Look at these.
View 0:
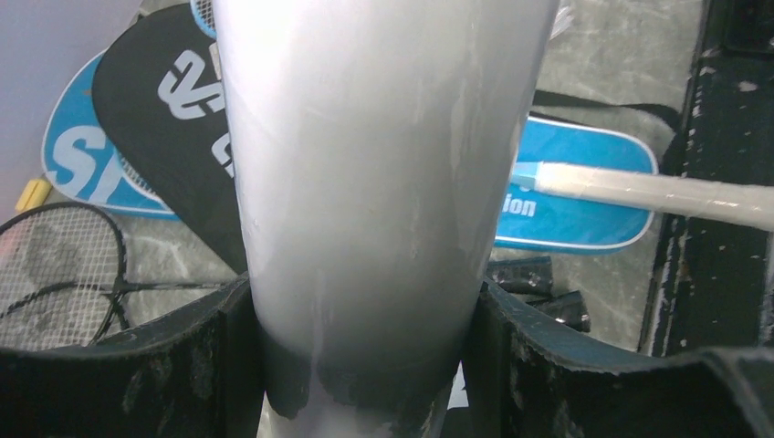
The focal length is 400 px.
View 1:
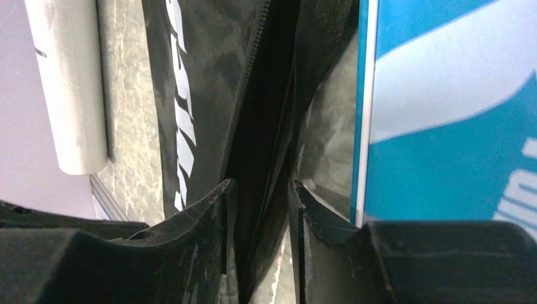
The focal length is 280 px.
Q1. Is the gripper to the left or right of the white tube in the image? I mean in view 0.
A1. left

